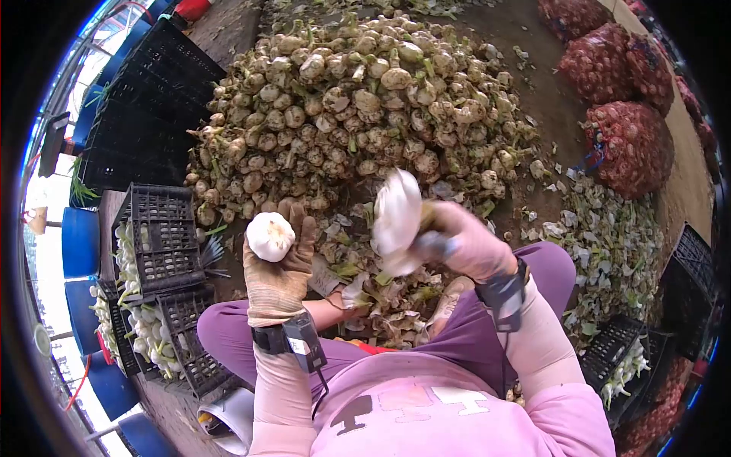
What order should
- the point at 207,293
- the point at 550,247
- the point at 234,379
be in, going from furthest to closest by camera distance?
the point at 234,379 > the point at 207,293 > the point at 550,247

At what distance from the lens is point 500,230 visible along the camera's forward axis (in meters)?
0.599

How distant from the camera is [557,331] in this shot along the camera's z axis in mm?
213

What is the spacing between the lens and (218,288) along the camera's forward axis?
586 mm

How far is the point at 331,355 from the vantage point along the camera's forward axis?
1.319 ft

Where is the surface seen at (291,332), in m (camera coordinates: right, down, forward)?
(-0.085, 0.098, 0.220)

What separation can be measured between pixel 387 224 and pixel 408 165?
408 mm

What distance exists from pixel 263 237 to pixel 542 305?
338 mm

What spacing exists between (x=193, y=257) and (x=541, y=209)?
1.048m

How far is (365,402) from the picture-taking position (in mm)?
232

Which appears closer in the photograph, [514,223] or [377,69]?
[377,69]

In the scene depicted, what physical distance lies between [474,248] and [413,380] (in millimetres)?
192

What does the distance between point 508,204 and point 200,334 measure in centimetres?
80.3

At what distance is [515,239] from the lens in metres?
0.591

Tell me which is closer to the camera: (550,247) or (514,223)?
(550,247)

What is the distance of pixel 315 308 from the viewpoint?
50.5cm

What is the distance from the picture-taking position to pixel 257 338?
0.771 feet

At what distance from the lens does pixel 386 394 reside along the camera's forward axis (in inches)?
9.54

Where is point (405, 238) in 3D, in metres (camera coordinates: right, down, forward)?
(0.027, 0.000, 0.198)

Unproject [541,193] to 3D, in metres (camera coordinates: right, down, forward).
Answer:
(0.526, -0.141, 0.584)

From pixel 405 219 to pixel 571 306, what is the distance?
82.2cm

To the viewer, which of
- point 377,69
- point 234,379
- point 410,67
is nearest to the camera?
point 377,69

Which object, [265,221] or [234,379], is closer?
[265,221]
